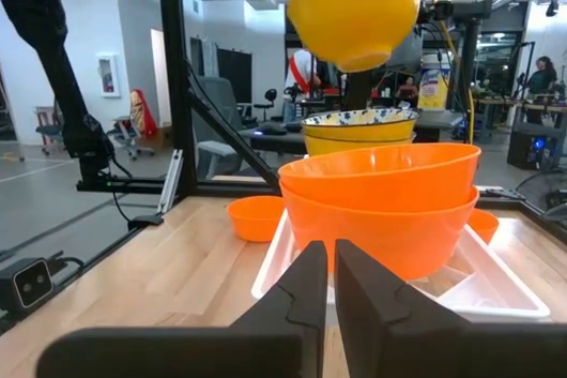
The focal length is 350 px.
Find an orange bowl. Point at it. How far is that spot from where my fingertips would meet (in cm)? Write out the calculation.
Where the fingertips would meet: at (331, 254), depth: about 10.9 cm
Orange bowl: at (409, 240), depth: about 16.2 cm
Forward = object depth - fingertip depth = 16.2 - 10.9 = 5.3 cm
Right of the fingertips: about 4.2 cm
Down from the fingertips: about 0.3 cm
Total distance = sqrt(forward^2 + right^2 + down^2) = sqrt(5.3^2 + 4.2^2 + 0.3^2) = 6.8 cm
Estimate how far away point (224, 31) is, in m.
5.595
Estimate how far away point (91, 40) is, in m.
4.819
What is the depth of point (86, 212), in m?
3.043
